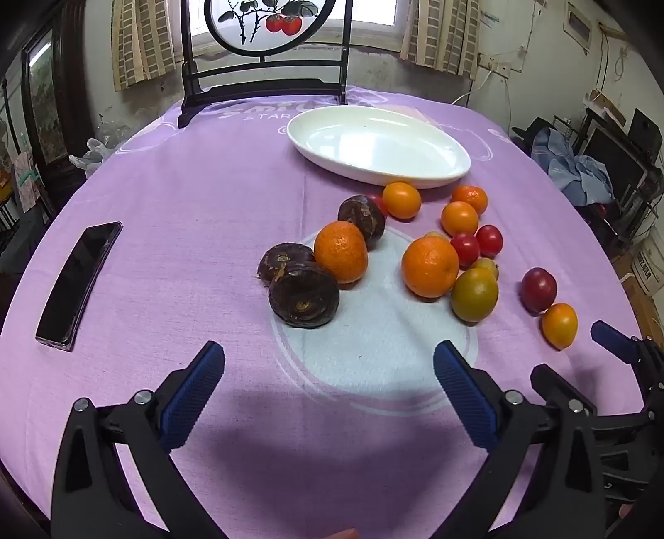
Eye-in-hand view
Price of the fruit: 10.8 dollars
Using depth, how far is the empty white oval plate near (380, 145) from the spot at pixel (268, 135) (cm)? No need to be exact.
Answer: 17 cm
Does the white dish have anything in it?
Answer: No, it's empty.
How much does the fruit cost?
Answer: The fruit costs 10.8 dollars.
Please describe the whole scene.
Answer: A cluttered room surrounds a table draped in a purple cloth, with orange, red and dark brown fruit or similar round items grouped near the middle. A black phone lies on the left, and a white oval dish sits towards the back in front of a black stand with a picture of red fruit. Two black gripper parts with blue pads are in the foreground, and there are patterned curtains by the window behind.
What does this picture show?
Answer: A robot's or gripper's dark jaws reach over a table with a purple cloth, where assorted fruit, a phone and a white dish are laid out.
